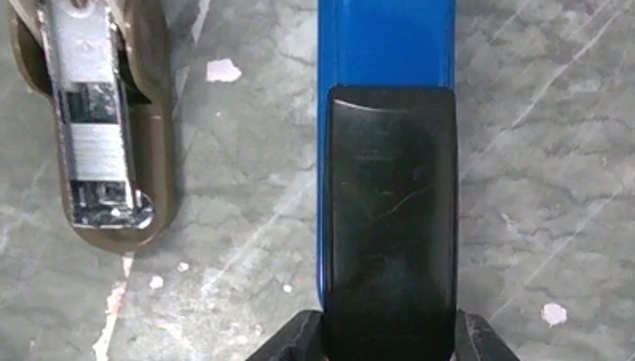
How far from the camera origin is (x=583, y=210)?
18.4 cm

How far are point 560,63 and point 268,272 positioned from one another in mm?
97

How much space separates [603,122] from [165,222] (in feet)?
0.393

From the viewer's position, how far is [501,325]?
19.1cm

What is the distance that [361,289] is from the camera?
0.430 ft

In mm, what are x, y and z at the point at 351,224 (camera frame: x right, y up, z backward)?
(7, -8, -131)

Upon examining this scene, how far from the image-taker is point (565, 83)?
0.590 feet

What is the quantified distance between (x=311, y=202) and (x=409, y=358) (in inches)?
2.69

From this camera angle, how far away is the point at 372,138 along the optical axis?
13.0cm

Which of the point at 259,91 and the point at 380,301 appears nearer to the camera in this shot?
the point at 380,301

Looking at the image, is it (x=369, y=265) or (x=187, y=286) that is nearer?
(x=369, y=265)

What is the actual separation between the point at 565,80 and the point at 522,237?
44mm

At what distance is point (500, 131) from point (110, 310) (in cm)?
11.8

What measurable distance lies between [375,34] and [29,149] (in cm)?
10.7

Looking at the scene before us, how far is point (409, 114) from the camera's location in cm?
13.0

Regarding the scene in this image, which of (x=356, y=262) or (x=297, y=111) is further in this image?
(x=297, y=111)

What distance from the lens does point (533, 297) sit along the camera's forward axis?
189 mm

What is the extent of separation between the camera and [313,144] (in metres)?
0.188

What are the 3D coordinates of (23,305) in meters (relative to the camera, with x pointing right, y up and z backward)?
(-0.080, -0.035, -0.202)

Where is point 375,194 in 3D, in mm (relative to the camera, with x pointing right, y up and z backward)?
(11, -3, -130)

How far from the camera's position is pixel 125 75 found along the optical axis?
17.2cm
